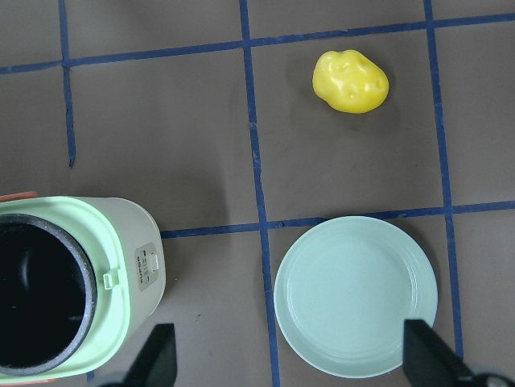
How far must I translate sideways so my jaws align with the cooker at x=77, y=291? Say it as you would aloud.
twenty-three centimetres left
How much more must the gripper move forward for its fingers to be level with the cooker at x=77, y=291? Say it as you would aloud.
twenty-eight centimetres
